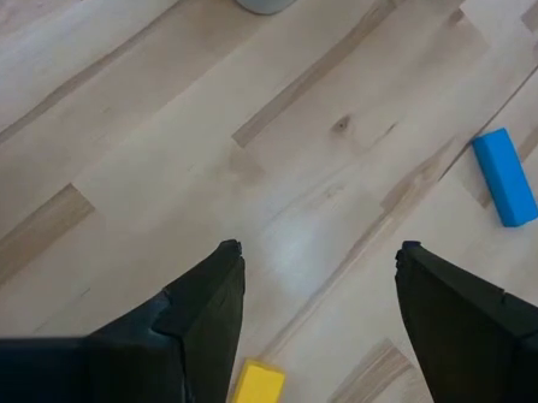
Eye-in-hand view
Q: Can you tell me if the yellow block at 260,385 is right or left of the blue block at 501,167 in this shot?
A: Left.
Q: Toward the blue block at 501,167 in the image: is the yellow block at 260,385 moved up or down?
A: Up.
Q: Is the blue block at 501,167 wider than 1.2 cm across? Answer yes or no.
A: Yes.
